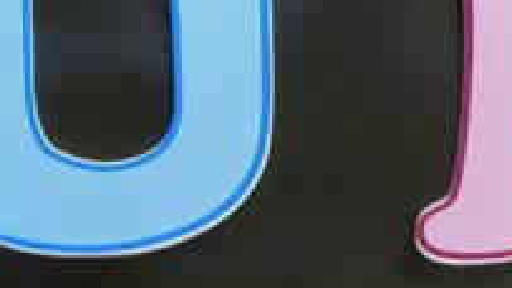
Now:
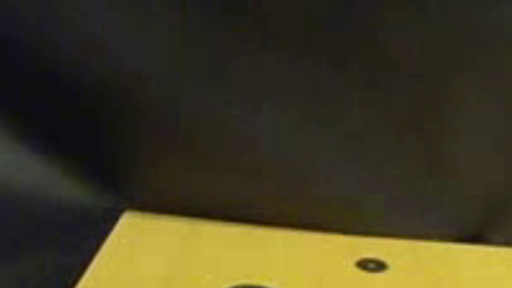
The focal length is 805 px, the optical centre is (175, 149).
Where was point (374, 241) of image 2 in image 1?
out of view
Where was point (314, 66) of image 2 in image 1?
out of view
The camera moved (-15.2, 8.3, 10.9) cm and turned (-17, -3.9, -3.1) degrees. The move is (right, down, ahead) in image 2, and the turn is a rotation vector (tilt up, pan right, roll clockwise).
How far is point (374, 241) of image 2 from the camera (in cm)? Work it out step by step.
Match in image 1: out of view, so can't triangulate
Depth by eye ≈ 71.2 cm
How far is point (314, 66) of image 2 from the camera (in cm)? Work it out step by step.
Match in image 1: out of view, so can't triangulate
Depth by eye ≈ 61.3 cm
